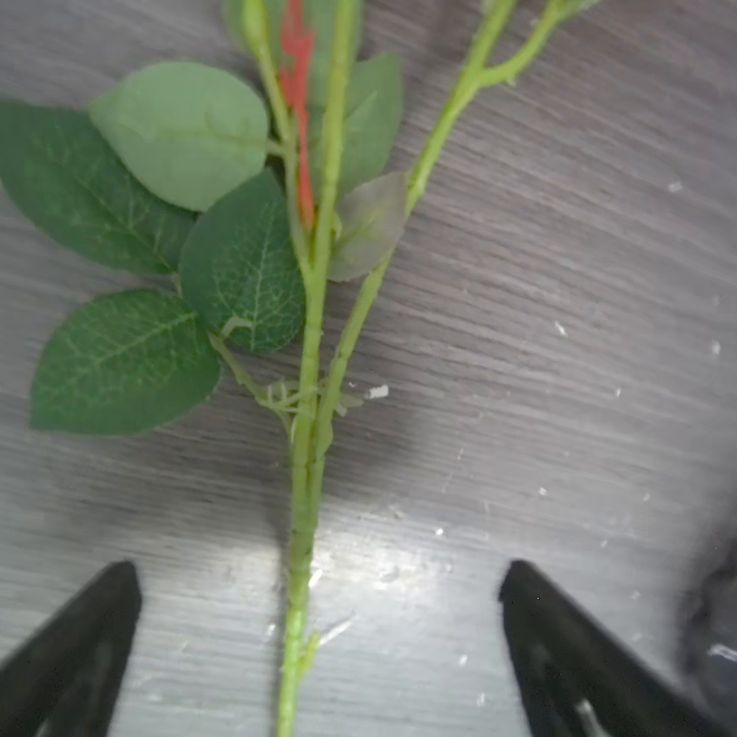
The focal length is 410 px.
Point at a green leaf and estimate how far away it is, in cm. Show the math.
Location: (72, 188)
Endpoints: (36, 225), (110, 146)
Span in the image = sqrt((110 - 36)^2 + (225 - 146)^2) = 108 px
Real span: about 2.4 cm
Depth = focal length * real span / span in the image = 410 * 2.4 / 108 = 9.1 cm
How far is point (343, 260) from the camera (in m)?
0.103
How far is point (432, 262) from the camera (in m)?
0.121
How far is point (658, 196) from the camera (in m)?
0.131
